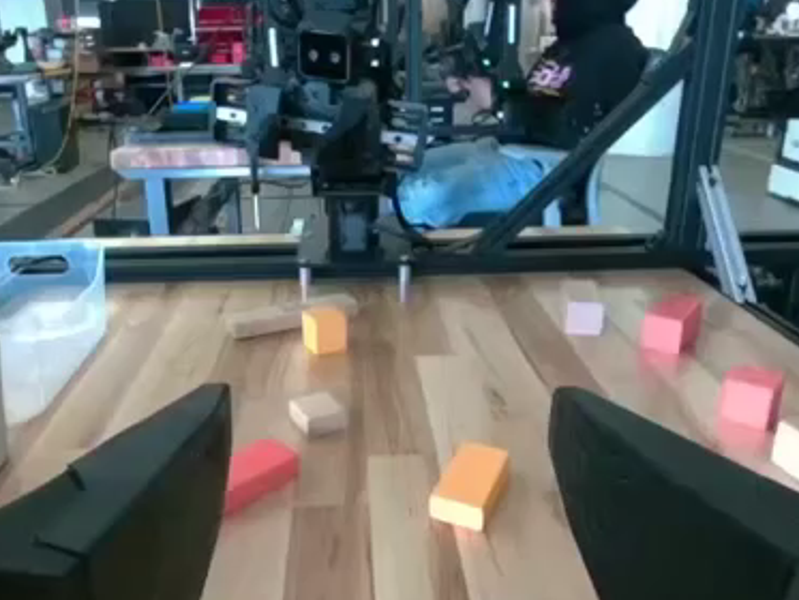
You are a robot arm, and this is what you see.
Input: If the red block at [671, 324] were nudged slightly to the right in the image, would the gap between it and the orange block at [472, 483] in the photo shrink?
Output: No.
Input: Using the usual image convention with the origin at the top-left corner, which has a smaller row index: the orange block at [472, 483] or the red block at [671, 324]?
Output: The red block.
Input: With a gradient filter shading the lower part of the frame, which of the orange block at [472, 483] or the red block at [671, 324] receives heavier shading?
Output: The orange block.
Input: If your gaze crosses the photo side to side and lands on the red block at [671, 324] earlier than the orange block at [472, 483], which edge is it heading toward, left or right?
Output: Left.
